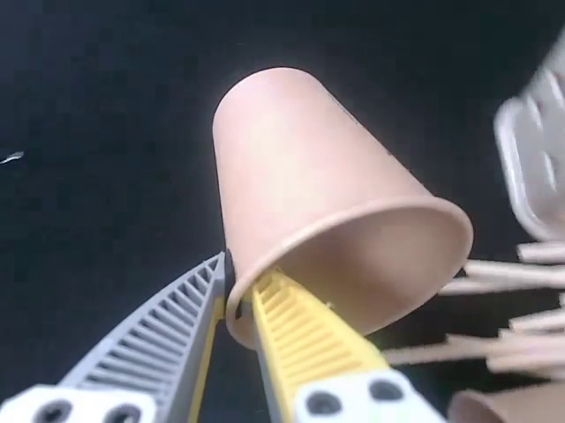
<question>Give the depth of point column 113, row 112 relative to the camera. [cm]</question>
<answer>25 centimeters</answer>
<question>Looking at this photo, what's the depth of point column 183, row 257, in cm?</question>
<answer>20 centimeters</answer>
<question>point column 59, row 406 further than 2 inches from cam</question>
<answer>yes</answer>
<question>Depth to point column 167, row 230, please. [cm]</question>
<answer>21 centimeters</answer>
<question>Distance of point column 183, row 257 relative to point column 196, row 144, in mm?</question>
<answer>68 millimeters</answer>
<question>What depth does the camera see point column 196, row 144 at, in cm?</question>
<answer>23 centimeters</answer>
